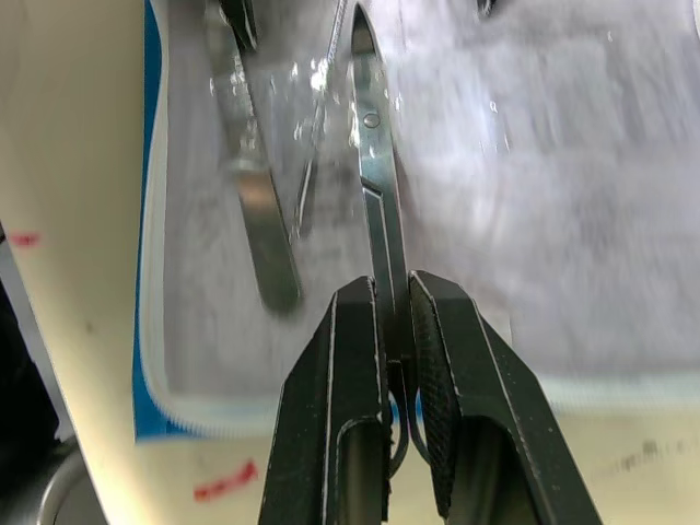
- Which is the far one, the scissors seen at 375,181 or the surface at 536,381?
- That's the scissors seen at 375,181.
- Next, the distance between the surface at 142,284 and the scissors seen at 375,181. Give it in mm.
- I get 79 mm.
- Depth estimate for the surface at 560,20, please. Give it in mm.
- The camera is 133 mm from the surface at 560,20.
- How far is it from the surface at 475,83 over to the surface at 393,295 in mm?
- They're about 77 mm apart.
